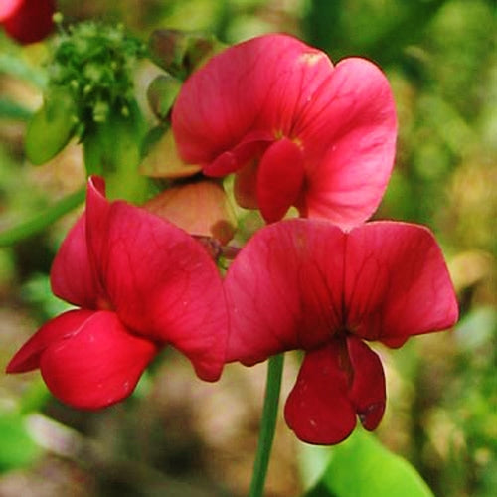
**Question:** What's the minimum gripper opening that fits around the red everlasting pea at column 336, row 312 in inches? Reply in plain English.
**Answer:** That'd be about 0.7 in.

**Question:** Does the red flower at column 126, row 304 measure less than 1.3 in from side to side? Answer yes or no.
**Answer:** yes

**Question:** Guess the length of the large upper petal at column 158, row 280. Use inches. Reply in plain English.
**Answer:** About 0.7 in.

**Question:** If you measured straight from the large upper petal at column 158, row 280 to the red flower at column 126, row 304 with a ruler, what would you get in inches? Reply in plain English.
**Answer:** Straight line: 0.2 in.

